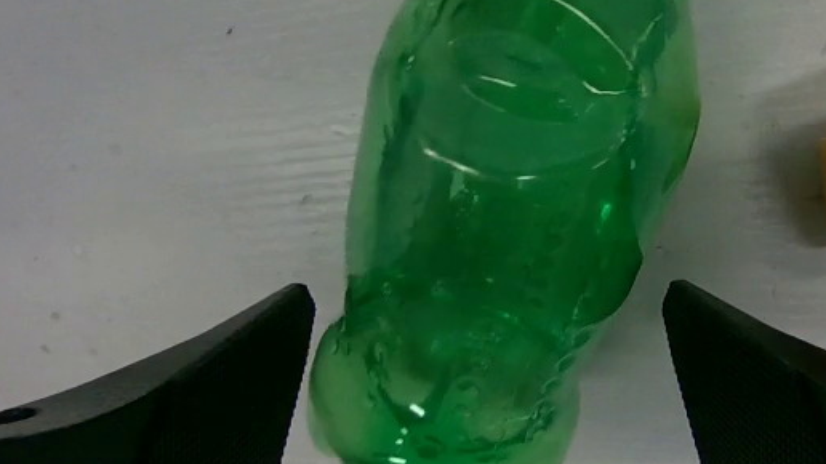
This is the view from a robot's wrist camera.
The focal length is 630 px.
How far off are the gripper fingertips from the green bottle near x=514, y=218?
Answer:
Distance is 4.7 centimetres.
